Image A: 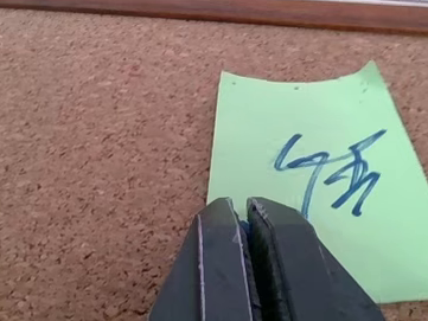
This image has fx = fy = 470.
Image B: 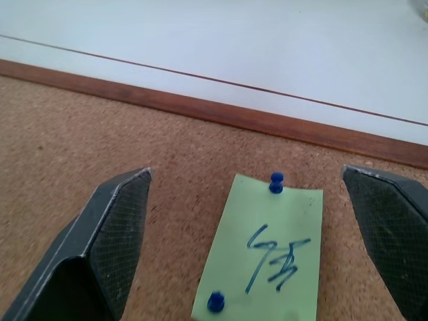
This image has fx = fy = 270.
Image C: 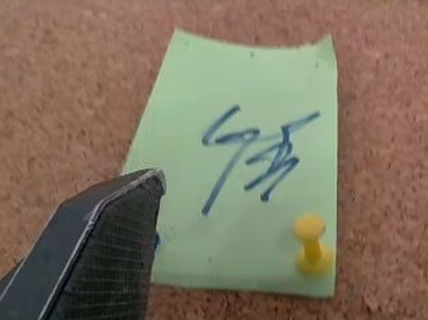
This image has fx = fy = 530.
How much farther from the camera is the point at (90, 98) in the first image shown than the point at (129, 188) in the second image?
74 mm.
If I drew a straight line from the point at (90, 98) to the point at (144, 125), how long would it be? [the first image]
25 mm.
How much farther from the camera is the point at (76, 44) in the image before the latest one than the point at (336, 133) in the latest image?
131 mm.
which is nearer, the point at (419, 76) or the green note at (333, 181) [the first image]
The green note at (333, 181).
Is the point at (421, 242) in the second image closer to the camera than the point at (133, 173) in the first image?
Yes.
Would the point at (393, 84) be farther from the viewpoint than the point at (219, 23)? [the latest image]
No.
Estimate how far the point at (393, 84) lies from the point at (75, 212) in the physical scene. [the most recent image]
104 mm.
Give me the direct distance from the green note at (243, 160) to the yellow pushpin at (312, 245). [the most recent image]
34 mm.
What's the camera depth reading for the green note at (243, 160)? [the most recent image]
135 mm.
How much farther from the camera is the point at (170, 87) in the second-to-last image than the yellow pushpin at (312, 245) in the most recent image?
111 mm.
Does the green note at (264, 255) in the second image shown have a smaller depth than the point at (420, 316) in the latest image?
No.
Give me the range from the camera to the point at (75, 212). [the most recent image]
79 mm.
